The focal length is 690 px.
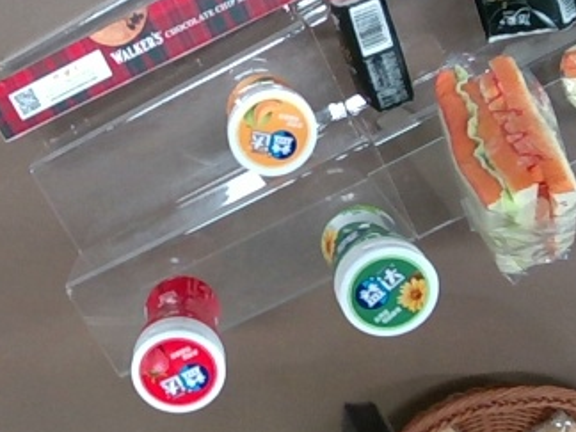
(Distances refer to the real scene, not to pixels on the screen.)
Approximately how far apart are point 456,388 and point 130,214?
35.4 cm

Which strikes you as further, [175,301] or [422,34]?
[422,34]

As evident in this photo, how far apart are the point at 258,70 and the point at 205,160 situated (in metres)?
0.094

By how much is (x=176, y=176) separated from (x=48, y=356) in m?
0.225

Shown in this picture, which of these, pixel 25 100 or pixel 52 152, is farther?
pixel 52 152

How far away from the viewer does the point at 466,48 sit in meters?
0.582

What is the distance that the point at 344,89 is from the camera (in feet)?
1.764

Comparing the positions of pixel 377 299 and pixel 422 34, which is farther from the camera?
pixel 422 34

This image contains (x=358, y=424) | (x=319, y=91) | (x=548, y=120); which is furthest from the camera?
(x=319, y=91)

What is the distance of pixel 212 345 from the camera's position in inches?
15.50

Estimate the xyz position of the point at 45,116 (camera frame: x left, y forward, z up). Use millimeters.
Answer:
(170, 461, 70)

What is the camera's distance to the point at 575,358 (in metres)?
0.693

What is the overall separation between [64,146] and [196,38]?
6.70 inches

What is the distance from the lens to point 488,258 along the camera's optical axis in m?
0.653

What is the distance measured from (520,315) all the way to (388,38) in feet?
1.136

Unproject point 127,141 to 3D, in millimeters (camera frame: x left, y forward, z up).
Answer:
(133, 554, 62)

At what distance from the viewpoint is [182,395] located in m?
0.401

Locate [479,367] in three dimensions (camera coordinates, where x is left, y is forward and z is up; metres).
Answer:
(-0.177, 0.686, -0.142)

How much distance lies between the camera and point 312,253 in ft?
1.547

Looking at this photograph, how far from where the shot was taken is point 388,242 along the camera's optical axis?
15.33 inches

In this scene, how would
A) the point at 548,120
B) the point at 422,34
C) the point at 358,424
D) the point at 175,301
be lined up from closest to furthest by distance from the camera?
the point at 358,424 < the point at 548,120 < the point at 175,301 < the point at 422,34

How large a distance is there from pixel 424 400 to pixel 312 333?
131 mm

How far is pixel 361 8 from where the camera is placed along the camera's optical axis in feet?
1.398
